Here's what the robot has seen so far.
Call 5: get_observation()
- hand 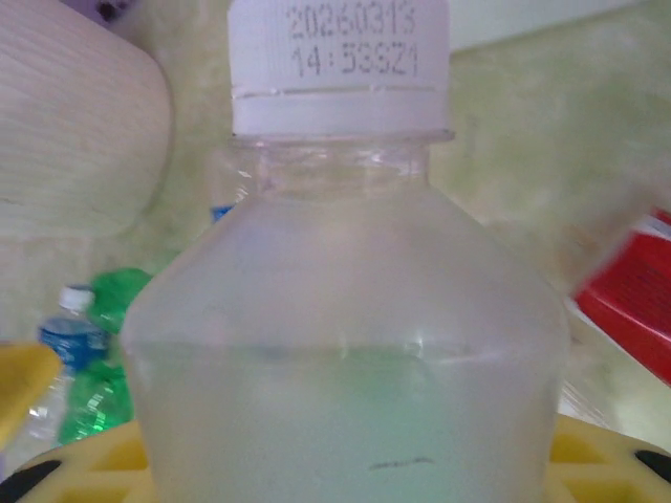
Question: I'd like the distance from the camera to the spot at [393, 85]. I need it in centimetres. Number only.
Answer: 6.4

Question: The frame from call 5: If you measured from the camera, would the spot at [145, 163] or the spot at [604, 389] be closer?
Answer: spot at [604, 389]

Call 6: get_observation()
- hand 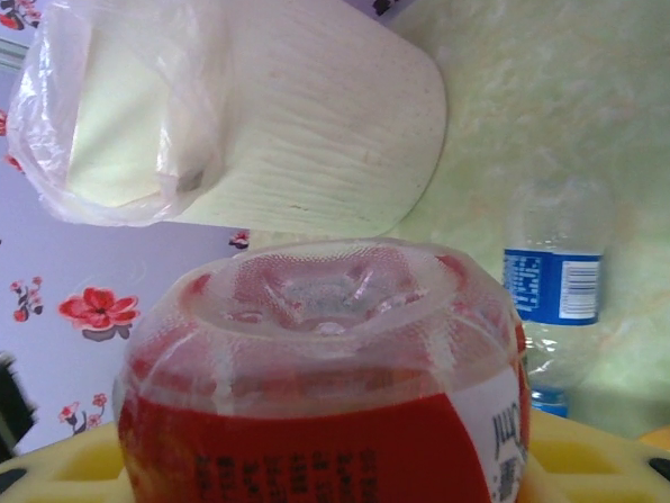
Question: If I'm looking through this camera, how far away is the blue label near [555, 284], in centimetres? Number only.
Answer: 25.4

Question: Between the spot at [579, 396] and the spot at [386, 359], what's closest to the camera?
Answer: spot at [386, 359]

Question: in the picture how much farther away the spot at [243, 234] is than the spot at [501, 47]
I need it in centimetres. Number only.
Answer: 48.3

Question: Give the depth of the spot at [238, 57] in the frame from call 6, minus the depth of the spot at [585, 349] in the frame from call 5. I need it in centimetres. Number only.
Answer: 6.6

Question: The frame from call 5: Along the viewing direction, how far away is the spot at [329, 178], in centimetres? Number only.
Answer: 7.0

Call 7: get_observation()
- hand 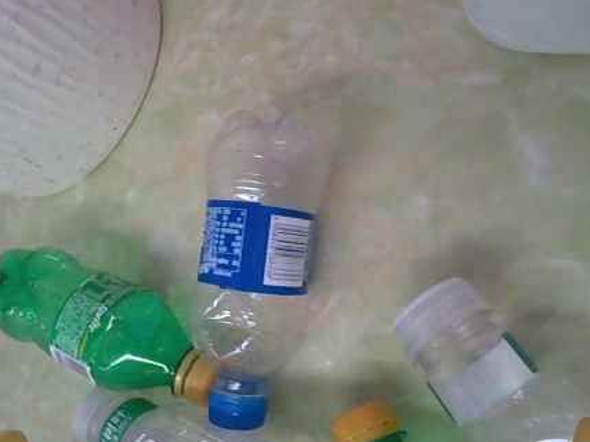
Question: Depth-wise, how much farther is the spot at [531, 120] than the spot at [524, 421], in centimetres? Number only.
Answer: 7.3

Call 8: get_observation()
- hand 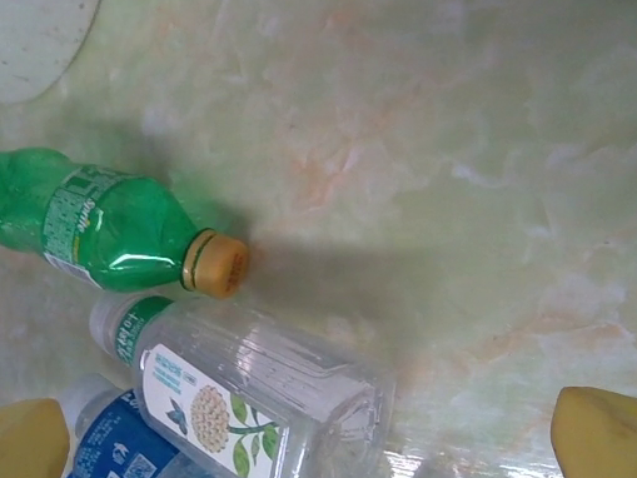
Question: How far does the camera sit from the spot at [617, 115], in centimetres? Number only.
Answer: 16.3

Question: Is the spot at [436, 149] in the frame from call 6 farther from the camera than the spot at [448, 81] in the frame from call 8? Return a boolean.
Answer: true

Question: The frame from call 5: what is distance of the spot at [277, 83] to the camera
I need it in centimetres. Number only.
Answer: 6.4

